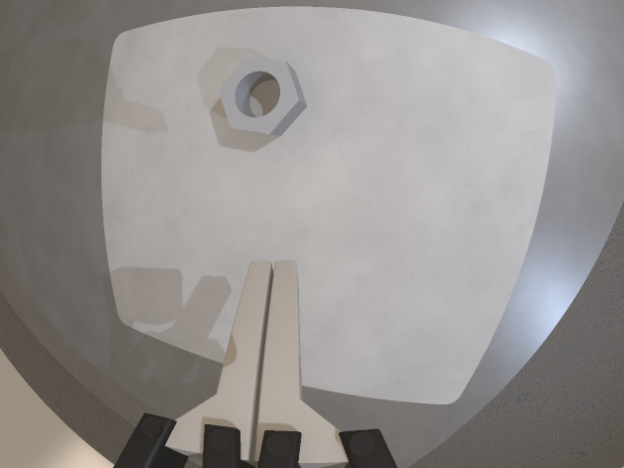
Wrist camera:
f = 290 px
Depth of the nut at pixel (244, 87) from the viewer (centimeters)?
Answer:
13.7 cm
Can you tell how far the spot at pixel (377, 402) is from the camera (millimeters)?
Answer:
199 mm
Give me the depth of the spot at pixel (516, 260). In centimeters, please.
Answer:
14.7 cm
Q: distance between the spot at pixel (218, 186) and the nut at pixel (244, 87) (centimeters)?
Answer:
6.2 cm
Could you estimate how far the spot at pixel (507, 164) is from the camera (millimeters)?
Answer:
133 mm
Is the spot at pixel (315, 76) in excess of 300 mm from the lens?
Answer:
no
